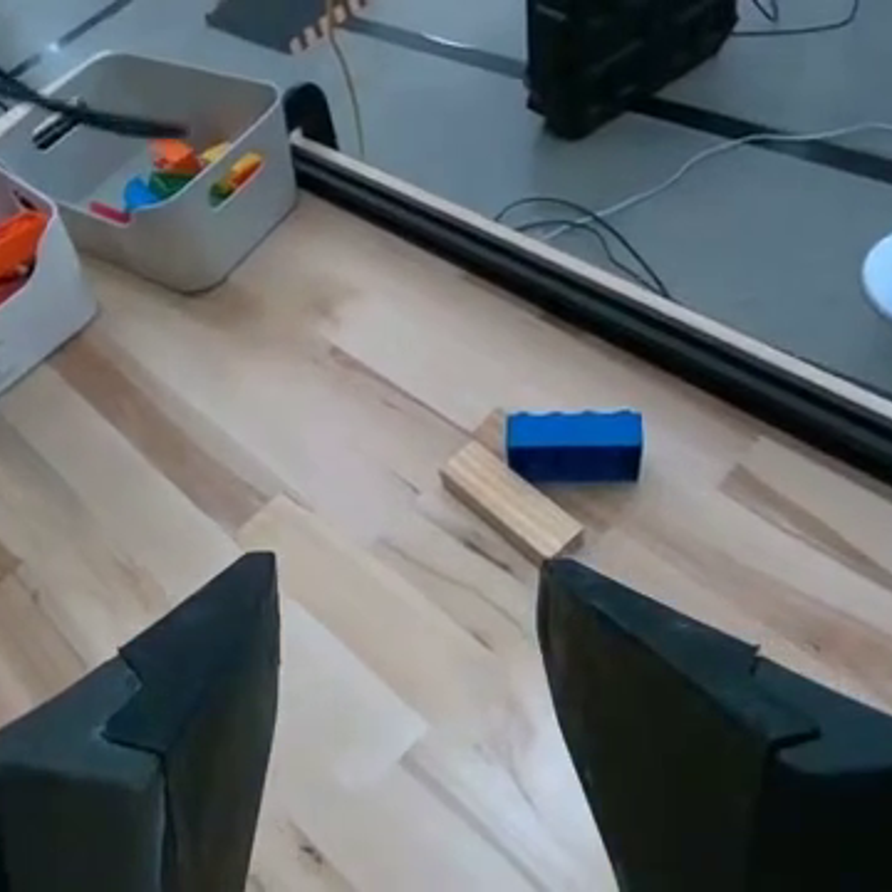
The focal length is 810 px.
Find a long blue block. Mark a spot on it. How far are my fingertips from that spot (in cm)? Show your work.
Where the fingertips would meet: at (412, 589), depth ≈ 10.9 cm
Long blue block: at (568, 447), depth ≈ 38.8 cm
Forward = object depth - fingertip depth = 38.8 - 10.9 = 27.9 cm
Right of the fingertips ≈ 10.2 cm
Down from the fingertips ≈ -2.1 cm
Straight-line distance = √(forward² + right² + down²) = √(27.9² + 10.2² + (-2.1)²) = 29.8 cm
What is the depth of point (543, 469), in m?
0.405
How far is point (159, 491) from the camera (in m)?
0.467
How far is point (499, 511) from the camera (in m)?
0.394
